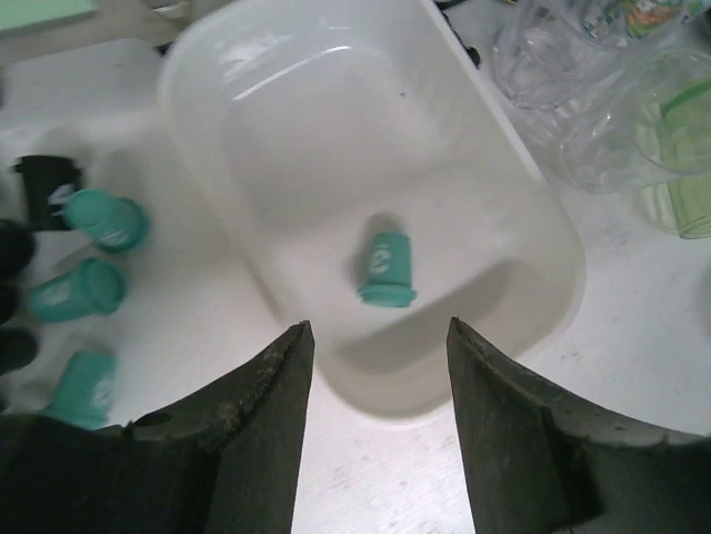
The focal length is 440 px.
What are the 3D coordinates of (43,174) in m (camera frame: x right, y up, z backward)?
(-0.178, 0.054, -0.246)

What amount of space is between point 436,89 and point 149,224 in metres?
0.201

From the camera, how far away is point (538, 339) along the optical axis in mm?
234

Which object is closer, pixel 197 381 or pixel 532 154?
pixel 197 381

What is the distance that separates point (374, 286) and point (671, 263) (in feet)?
0.688

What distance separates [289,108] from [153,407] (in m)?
0.209

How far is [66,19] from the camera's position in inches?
9.34

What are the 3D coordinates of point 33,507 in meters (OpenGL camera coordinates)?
(-0.027, -0.020, -0.036)

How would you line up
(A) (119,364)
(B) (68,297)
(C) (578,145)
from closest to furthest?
(B) (68,297) → (A) (119,364) → (C) (578,145)

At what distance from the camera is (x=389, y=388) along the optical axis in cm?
27.6

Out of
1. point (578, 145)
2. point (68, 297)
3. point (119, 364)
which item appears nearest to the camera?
point (68, 297)

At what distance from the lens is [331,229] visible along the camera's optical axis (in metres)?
0.284

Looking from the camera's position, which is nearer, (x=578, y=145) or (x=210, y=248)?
(x=210, y=248)

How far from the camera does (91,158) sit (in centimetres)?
27.8

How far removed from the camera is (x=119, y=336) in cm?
27.0

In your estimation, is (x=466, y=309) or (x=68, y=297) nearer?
(x=68, y=297)

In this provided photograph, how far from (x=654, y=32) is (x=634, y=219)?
0.115 m

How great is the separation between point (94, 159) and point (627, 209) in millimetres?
357

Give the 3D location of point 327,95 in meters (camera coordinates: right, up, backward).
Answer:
(-0.019, 0.116, -0.289)

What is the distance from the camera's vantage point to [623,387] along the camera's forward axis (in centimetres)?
28.6

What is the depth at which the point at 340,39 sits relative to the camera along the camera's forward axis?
28.4cm

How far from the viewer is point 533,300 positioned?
0.289 metres

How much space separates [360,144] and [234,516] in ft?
0.829
